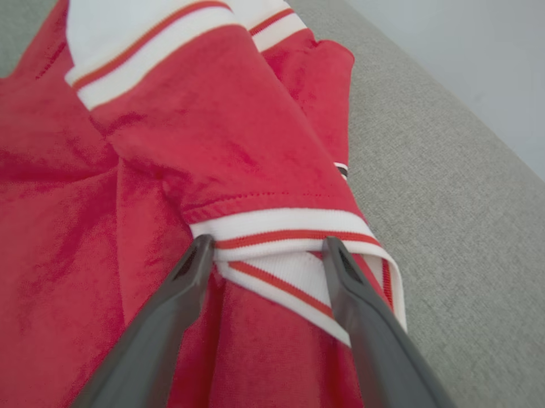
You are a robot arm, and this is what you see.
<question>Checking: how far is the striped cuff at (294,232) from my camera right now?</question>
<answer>108 mm</answer>
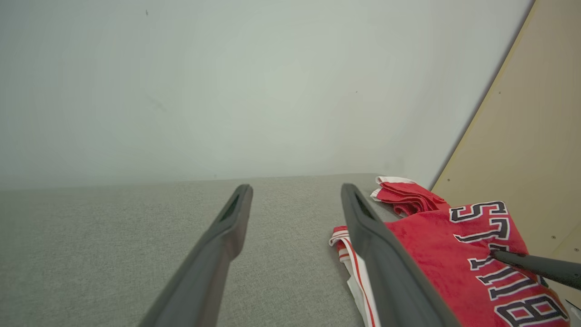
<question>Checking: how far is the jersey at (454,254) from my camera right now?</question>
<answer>242 mm</answer>
